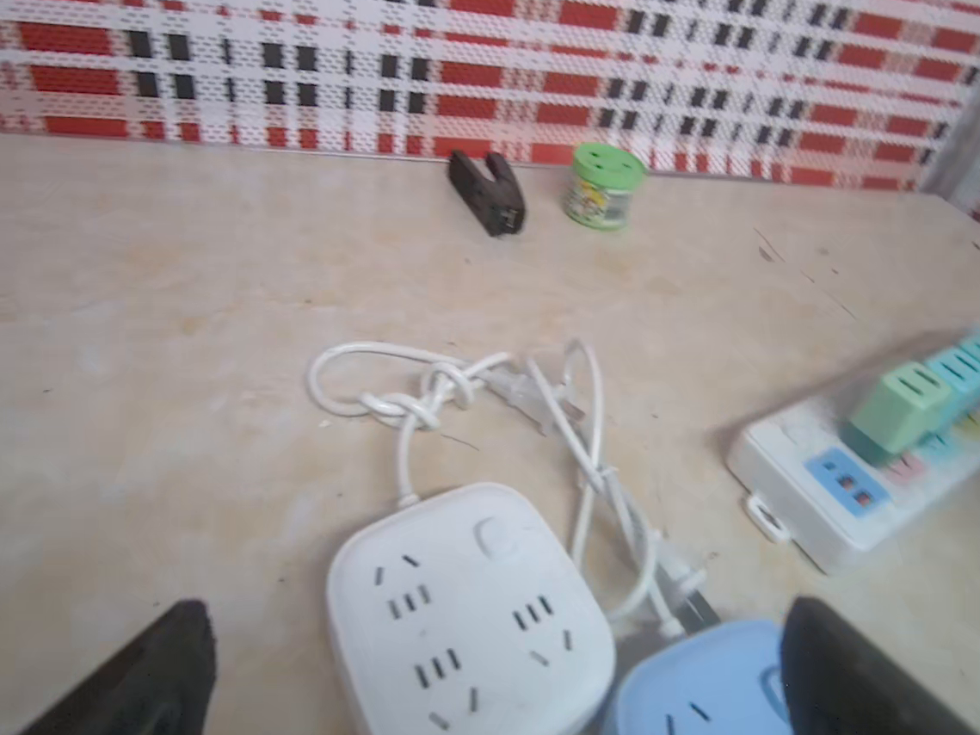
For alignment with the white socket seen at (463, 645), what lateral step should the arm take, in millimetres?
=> Left by 11 millimetres.
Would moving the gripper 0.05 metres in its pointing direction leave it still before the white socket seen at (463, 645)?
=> Yes.
